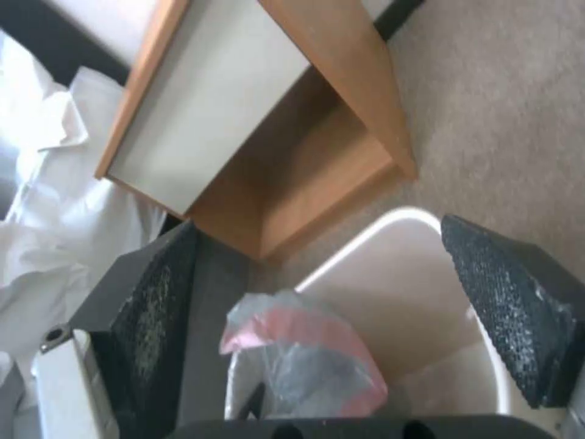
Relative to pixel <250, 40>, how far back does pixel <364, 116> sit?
8.6 cm.
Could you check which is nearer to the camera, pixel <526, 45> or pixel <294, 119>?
Pixel <526, 45>.
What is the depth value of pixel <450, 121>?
54.8 cm.
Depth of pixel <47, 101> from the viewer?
59.8 cm.
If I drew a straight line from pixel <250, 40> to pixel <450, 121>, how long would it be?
38.8 cm.
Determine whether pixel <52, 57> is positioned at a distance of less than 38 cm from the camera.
No.
